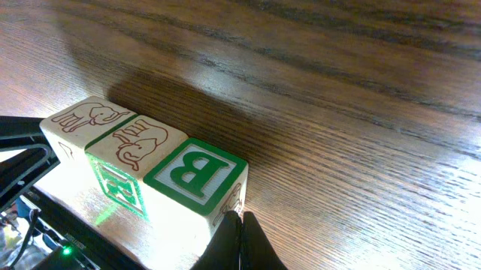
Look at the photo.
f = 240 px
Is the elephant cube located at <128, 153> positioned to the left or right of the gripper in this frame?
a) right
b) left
b
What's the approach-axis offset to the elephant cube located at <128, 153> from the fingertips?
1.1 centimeters
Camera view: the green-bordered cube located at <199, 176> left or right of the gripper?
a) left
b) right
a
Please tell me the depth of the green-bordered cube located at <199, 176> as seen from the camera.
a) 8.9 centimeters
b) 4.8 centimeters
a
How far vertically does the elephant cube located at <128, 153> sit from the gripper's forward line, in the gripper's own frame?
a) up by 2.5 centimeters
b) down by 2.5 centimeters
a
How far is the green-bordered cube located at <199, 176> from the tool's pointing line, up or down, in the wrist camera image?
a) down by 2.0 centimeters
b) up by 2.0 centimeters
b
